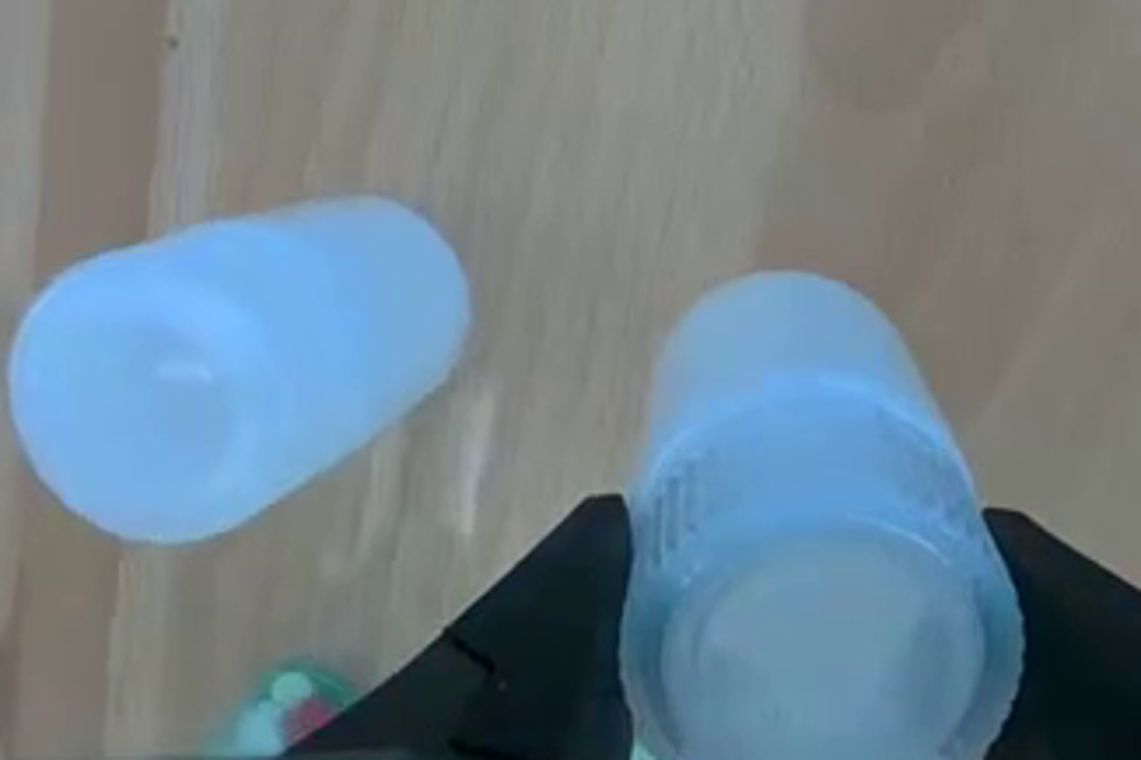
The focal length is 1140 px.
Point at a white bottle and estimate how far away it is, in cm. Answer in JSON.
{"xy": [229, 348], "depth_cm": 11.7}
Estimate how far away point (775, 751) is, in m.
0.088
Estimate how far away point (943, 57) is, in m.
0.163
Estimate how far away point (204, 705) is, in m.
0.196
